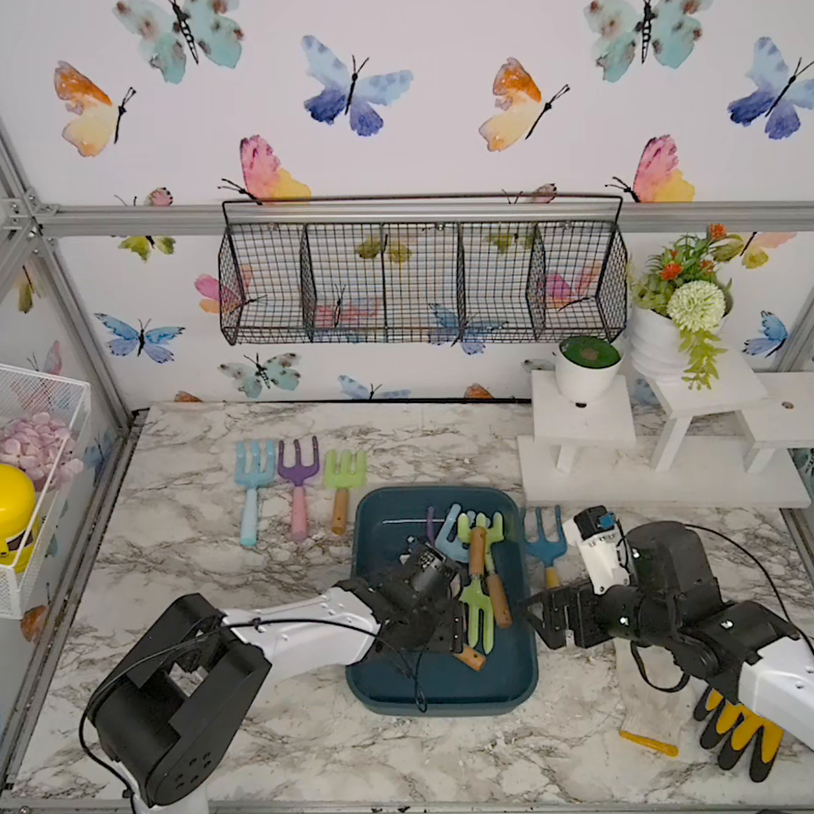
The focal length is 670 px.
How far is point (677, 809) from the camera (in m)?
0.833
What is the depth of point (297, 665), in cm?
57.2
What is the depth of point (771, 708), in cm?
54.9
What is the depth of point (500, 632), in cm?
95.9
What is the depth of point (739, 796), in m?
0.825
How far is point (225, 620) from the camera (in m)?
0.521
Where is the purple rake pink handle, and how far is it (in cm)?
(298, 499), 110.2 cm
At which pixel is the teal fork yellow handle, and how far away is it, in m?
(544, 547), 1.059 m
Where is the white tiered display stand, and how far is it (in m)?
(712, 463), 1.132 m
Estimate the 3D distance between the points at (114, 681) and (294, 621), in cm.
14.6
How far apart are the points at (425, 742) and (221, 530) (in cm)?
46.6
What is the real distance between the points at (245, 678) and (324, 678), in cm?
46.7
